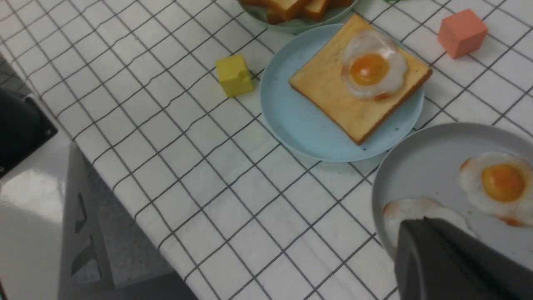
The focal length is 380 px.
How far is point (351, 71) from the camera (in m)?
0.430
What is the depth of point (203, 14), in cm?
54.5
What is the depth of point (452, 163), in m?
0.396
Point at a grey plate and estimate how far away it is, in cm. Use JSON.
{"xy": [419, 168], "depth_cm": 39.9}
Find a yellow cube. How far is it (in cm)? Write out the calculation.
Position in the image: (232, 69)
Edges: (228, 56), (239, 94)
Span in the image = √((239 - 228)² + (94 - 56)²) = 40 px
Real span ≈ 4.7 cm
Distance from the camera = focal length × real span / span in the image = 380 × 4.7 / 40 = 44.6 cm
